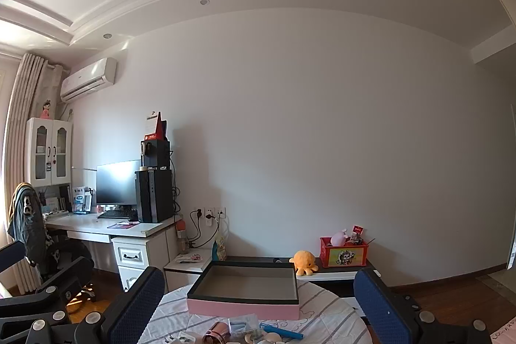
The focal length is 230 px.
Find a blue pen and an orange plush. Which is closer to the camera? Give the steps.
Blue pen: pixel (266, 327), depth ≈ 45.1 cm
Orange plush: pixel (303, 261), depth ≈ 143.1 cm
Compare the depths: 45.1 < 143.1
Answer: blue pen
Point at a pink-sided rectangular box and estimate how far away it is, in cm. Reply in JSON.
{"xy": [230, 289], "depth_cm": 65.3}
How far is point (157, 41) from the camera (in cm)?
162.7
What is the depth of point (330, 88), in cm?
156.2
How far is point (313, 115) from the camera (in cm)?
160.4
